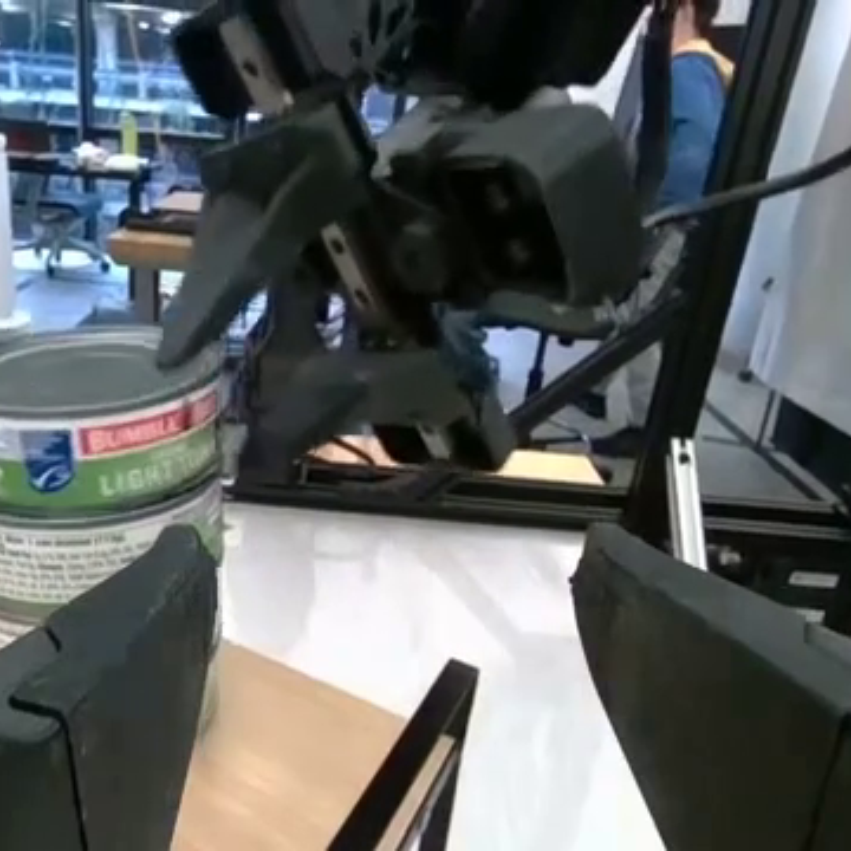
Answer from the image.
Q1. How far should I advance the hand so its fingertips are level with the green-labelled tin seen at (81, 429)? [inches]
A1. 3.5 in

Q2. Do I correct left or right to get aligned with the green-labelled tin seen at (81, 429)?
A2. left

